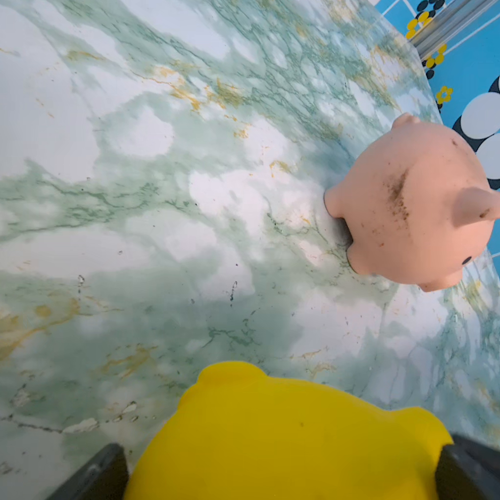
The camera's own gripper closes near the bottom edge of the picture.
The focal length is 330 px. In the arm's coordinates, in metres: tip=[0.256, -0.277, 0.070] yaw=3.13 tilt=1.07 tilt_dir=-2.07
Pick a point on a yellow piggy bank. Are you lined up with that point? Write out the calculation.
Yellow piggy bank: pixel (282, 483)
Going straight down, the gripper lands at: (274, 463)
Error right in the picture ≈ -0.012 m (measured in the arm's xy plane; from this camera angle, the point appears right of the landing spot)
Error up in the picture ≈ -0.002 m
Picture right, in the arm's axes = (cos(yaw), sin(yaw)) = (cos(3.13), sin(3.13)) = (-1.000, 0.012)
Picture up, in the arm's axes = (-sin(yaw), cos(yaw)) = (-0.012, -1.000)
Move = error right × picture right + error up × picture up = -0.012 × (-1.000, 0.012) + (-0.002) × (-0.012, -1.000) = (0.012, 0.002) m
New position = tip + move = (0.256, -0.277) + (0.012, 0.002) = (0.268, -0.275) m
Distance to move = √(0.012² + 0.002²) = 0.012 m
Lined up (within 0.02 m)? 0.012 < 0.02, so yes
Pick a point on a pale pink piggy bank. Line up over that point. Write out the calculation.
Pale pink piggy bank: pixel (420, 207)
Going straight down, the gripper lands at: (274, 463)
Error right in the picture ≈ 0.120 m
Error up in the picture ≈ 0.134 m
Picture right, in the arm's axes = (cos(yaw), sin(yaw)) = (cos(3.13), sin(3.13)) = (-1.000, 0.012)
Picture up, in the arm's axes = (-sin(yaw), cos(yaw)) = (-0.012, -1.000)
Move = error right × picture right + error up × picture up = 0.120 × (-1.000, 0.012) + 0.134 × (-0.012, -1.000) = (-0.122, -0.133) m
New position = tip + move = (0.256, -0.277) + (-0.122, -0.133) = (0.134, -0.410) m
Distance to move = √((-0.122)² + (-0.133)²) = 0.180 m
Lined up already (within 0.02 m)? 0.180 ≥ 0.02, so no
